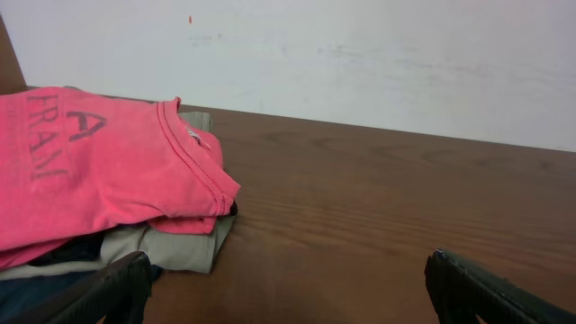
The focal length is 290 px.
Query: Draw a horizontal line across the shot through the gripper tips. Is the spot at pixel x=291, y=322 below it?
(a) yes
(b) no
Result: a
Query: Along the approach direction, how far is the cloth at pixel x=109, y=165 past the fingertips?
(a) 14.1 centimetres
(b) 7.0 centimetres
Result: a
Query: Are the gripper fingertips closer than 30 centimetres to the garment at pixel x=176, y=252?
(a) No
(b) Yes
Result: b
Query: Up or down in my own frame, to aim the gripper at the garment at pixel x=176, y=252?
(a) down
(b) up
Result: a
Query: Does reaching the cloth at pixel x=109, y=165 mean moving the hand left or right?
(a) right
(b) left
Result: b
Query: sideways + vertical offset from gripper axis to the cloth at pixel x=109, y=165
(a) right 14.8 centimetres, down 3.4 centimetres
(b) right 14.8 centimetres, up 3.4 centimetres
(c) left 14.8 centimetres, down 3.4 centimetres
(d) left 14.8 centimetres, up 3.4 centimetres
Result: c
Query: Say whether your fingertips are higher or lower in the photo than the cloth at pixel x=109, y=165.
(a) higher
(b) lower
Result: b
